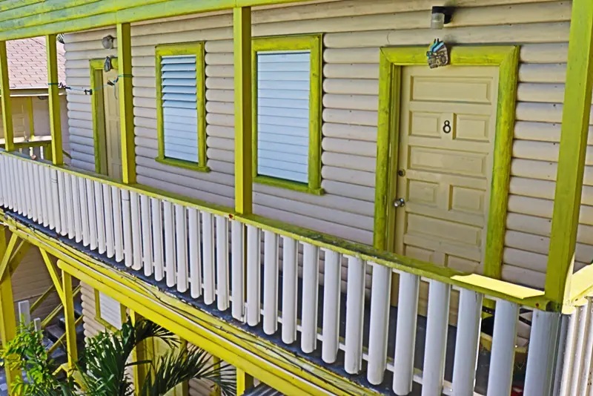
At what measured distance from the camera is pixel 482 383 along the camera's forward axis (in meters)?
3.79

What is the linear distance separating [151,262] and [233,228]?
1.34 meters

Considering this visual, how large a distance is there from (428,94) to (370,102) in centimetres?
57

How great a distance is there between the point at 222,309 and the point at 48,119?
541 inches

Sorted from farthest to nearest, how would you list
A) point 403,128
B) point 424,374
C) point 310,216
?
1. point 310,216
2. point 403,128
3. point 424,374

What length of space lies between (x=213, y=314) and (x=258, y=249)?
0.76 metres

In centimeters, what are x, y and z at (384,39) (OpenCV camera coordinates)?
(72, -130, 480)

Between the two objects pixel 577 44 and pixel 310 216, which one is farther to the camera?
pixel 310 216

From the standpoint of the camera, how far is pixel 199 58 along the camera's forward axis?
22.7ft

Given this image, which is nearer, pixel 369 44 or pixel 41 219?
pixel 369 44

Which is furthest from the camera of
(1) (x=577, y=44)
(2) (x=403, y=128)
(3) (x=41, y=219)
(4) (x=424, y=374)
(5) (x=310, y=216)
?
(3) (x=41, y=219)

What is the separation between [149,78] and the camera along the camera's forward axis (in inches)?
314

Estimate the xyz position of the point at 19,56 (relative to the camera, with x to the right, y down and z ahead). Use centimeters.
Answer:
(-844, -430, 1784)

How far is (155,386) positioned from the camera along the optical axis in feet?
15.6

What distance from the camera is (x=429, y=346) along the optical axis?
125 inches

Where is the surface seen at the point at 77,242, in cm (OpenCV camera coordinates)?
(-238, 48, 636)

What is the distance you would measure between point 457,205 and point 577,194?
1.95 metres

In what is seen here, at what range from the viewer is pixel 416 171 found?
4.79m

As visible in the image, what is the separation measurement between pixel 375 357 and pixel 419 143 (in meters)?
1.96

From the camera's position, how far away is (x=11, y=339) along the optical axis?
8.99m

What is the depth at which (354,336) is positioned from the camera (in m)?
3.55

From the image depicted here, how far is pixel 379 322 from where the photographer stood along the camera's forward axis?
134 inches

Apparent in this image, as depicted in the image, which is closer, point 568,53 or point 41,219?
point 568,53
